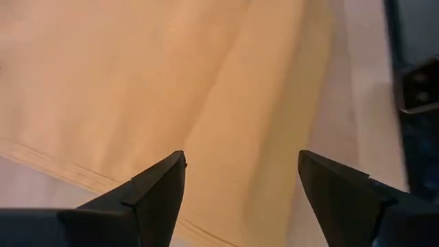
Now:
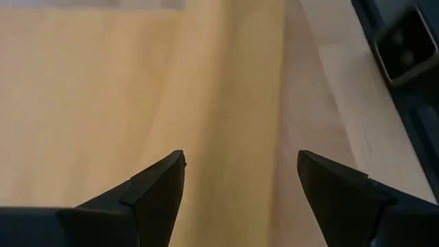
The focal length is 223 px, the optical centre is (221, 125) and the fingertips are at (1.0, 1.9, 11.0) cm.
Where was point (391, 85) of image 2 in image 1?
[404, 113]
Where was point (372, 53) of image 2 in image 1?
[393, 84]
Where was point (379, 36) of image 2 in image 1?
[404, 71]
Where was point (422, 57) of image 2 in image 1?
[436, 98]
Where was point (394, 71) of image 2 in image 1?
[409, 103]
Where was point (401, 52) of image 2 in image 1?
[419, 90]
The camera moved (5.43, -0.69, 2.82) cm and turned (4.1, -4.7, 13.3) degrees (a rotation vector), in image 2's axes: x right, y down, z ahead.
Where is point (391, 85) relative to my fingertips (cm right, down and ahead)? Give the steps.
In image 1: (404, 113)
Lens distortion: small
With the camera's turn undone = (404, 113) rotated by (-4.1, 4.7, -13.3) degrees = (428, 82)
Parallax in x = 428 - 391 = 37 px
Pixels from centre = 428 - 221 = 207 px
Depth = (focal length × move right - pixels from centre × move ahead) / parallax = (223 × 5.43 - 207 × 2.82) / 37 = (1210.89 - 583.74) / 37 = 627.15 / 37 = 16.9 cm
Right of the camera ≈ 13.1 cm
Down from the camera ≈ -3.1 cm
Offset = (right, down, depth) - fingertips = (13.1, -3.1, 16.9) - (1.0, 1.9, 11.0) = (12.1, -5.0, 5.9) cm
If I closed now, would that point be between the fingertips? no
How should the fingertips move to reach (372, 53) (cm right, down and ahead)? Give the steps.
In image 1: (393, 84)
Lens distortion: small
With the camera's turn undone = (393, 84) rotated by (-4.1, 4.7, -13.3) degrees = (407, 56)
Parallax in x = 407 - 372 = 35 px
Pixels from centre = 407 - 221 = 186 px
Depth = (focal length × move right - pixels from centre × move ahead) / parallax = (223 × 5.43 - 186 × 2.82) / 35 = (1210.89 - 524.52) / 35 = 686.37 / 35 = 19.6 cm
Right of the camera ≈ 13.4 cm
Down from the camera ≈ -6.5 cm
Offset = (right, down, depth) - fingertips = (13.4, -6.5, 19.6) - (1.0, 1.9, 11.0) = (12.4, -8.4, 8.6) cm
If I closed now, would that point be between the fingertips? no
